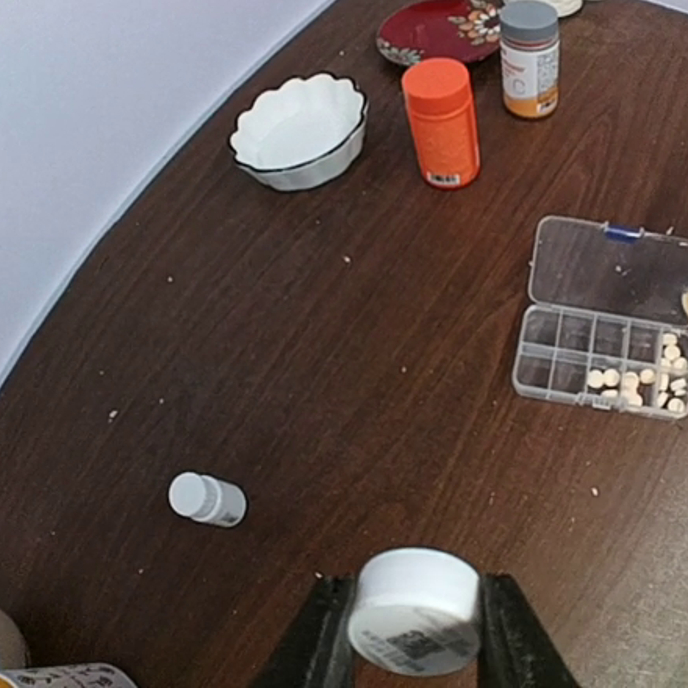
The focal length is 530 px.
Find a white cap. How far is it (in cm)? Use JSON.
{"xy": [415, 613], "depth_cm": 7.9}
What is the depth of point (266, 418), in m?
0.39
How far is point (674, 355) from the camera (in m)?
0.35
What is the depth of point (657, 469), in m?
0.32
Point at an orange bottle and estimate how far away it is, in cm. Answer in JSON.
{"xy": [435, 85], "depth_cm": 36.5}
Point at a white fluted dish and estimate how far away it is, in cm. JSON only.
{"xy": [299, 136], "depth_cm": 50.5}
